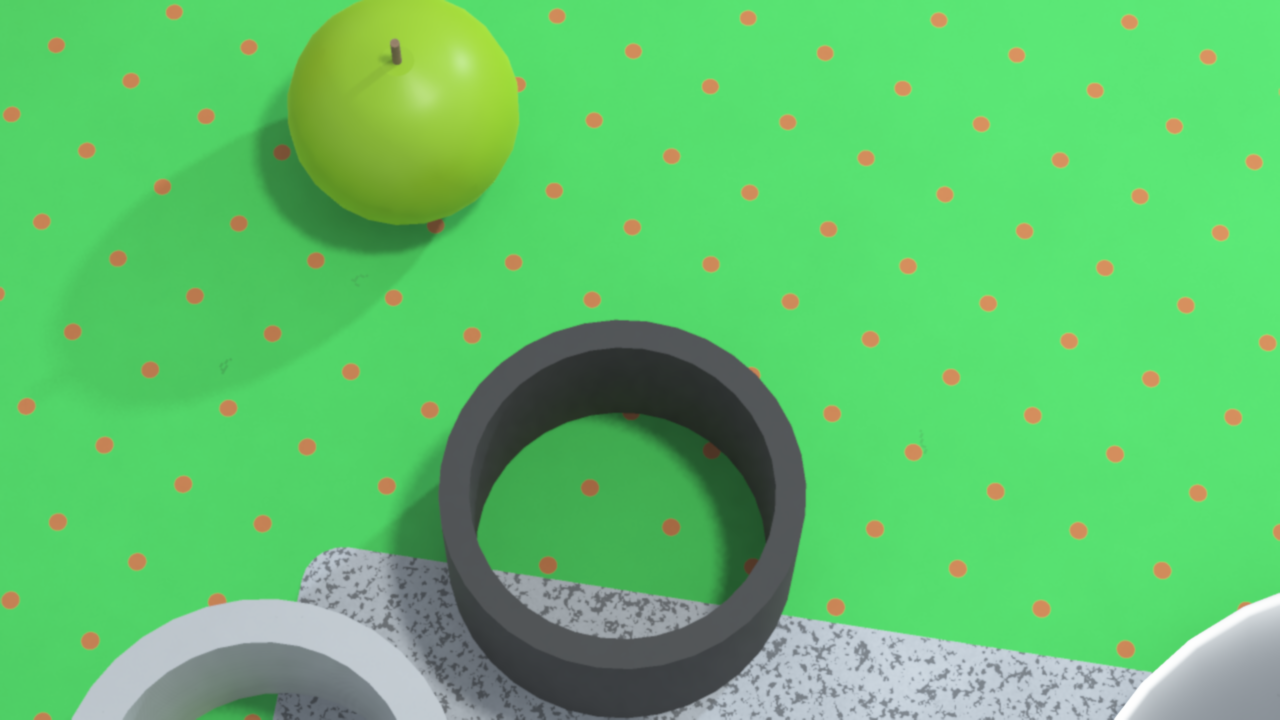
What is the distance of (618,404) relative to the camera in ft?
2.628

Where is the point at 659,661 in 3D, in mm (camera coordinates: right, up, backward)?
(5, -73, -733)

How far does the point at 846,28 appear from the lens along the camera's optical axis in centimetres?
85.0

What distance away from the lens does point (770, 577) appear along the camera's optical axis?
741 millimetres

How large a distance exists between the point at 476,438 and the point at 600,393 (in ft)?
0.165

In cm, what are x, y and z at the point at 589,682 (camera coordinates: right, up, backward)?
(-1.2, -8.0, -74.7)

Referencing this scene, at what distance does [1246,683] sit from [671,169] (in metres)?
0.209

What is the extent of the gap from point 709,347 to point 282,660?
13.2cm

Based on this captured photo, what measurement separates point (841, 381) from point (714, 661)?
9.9cm

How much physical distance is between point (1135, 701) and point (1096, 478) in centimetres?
6.9

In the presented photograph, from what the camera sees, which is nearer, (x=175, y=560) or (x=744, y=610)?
(x=744, y=610)

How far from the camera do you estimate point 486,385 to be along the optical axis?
0.758m

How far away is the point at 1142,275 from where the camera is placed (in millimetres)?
824

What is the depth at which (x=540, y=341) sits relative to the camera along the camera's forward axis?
0.763 meters

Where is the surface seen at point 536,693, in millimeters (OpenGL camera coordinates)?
(-27, -85, -775)

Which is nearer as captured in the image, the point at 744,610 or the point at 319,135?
the point at 744,610

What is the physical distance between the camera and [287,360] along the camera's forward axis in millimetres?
812

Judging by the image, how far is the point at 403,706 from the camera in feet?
2.390

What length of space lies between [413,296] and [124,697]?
0.148 metres

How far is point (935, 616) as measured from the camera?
0.788 m

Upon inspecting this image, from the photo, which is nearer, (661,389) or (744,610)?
(744,610)
